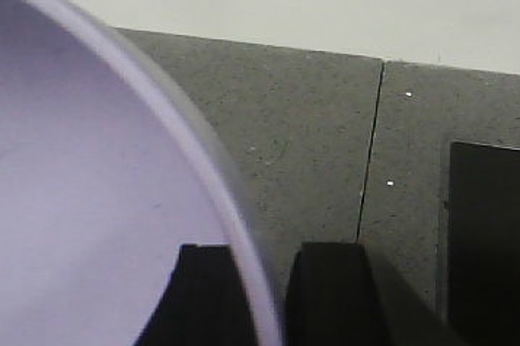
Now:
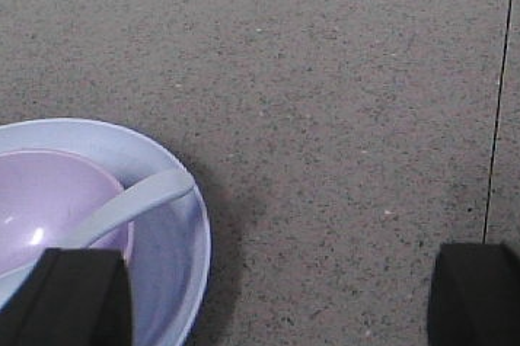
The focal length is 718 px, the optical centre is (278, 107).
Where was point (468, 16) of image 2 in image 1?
[337, 124]
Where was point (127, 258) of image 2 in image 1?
out of view
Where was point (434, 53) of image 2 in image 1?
[305, 161]
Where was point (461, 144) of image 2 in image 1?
hidden
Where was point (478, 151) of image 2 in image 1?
hidden
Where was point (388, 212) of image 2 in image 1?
hidden
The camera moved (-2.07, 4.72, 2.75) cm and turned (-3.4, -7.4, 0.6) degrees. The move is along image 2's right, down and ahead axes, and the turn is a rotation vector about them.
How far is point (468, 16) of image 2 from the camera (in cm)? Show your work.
Match in image 1: (337, 124)
Lens distortion: small
Corrected for the turn = (337, 124) rotated by (3.4, 7.4, -0.6) degrees = (432, 80)
Parallax in y = 80 − 16 = 64 px
Pixels from centre = 80 − 107 = -27 px
Depth = (focal length × move down − pixels from centre × move ahead) ÷ parallax = (718 × 4.72 − (-27) × 2.75) ÷ 64 = (3388.96 − (-74.25)) ÷ 64 = 3463.21 ÷ 64 = 54.1 cm
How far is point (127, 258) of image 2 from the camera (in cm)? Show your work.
Match in image 1: out of view, so can't triangulate
Estimated depth ≈ 33.7 cm
